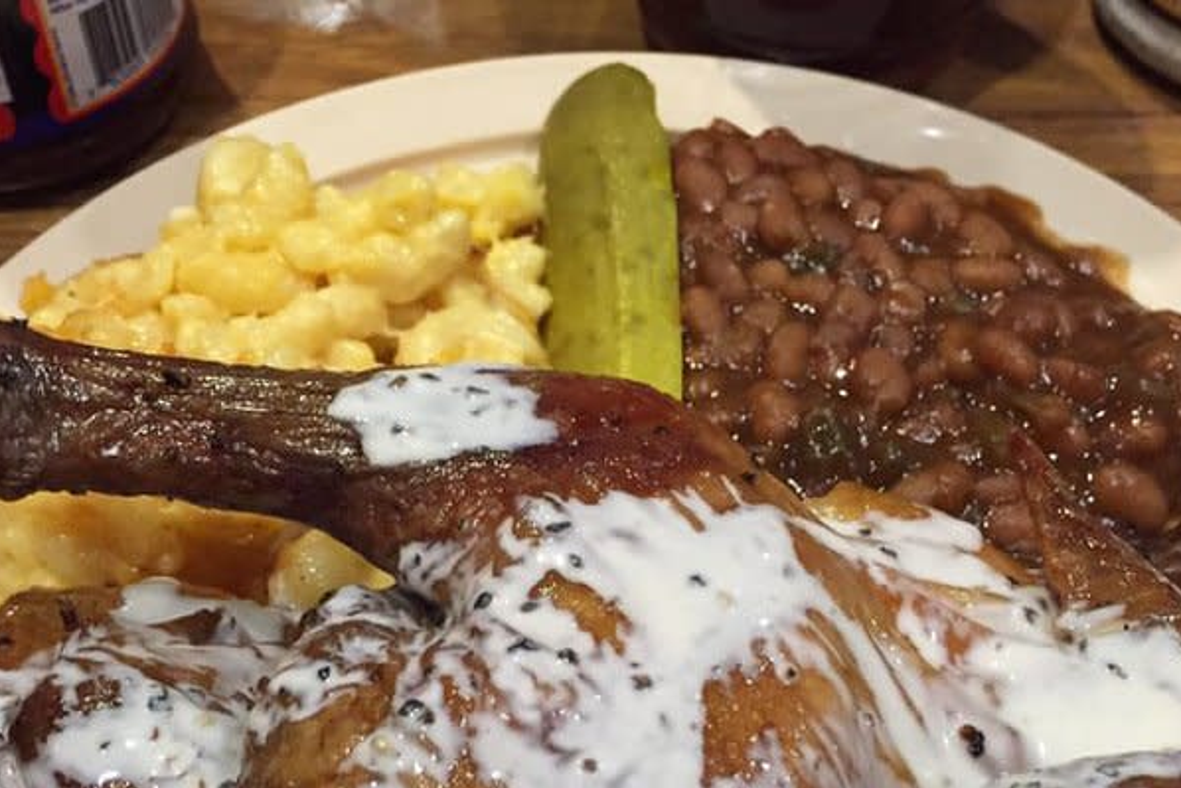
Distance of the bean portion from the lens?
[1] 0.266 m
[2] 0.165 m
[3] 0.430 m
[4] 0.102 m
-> 3
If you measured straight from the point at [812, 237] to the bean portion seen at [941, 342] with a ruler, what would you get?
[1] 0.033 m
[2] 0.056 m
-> 1
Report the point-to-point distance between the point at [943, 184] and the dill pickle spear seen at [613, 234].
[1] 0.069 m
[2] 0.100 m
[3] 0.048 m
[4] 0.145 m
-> 1
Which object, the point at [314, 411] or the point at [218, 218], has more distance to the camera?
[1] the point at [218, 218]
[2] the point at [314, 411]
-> 1
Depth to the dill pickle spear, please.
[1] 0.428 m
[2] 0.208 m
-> 1
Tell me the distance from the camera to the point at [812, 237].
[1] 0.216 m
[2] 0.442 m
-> 2
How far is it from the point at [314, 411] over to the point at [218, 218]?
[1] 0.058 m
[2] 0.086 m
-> 2
